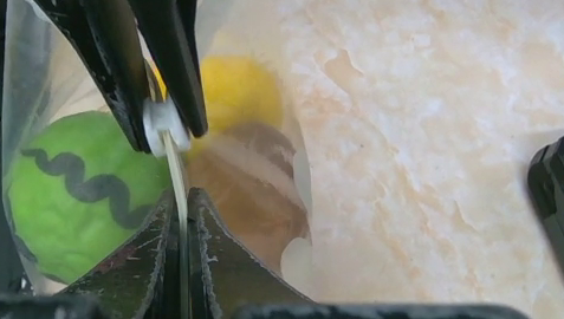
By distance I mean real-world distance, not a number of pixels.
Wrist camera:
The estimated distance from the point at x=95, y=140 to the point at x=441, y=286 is 11.1 inches.
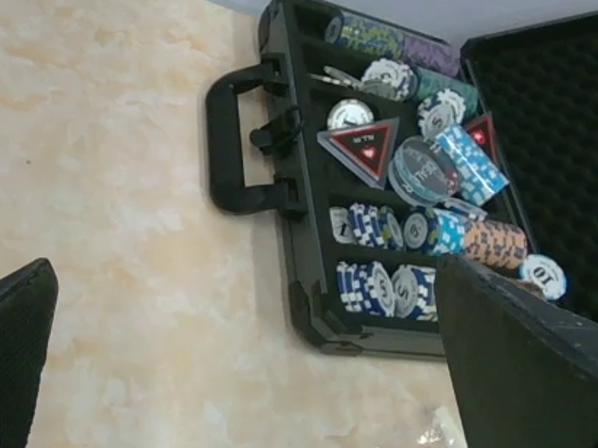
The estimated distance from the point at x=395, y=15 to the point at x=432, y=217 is 10.8 inches.
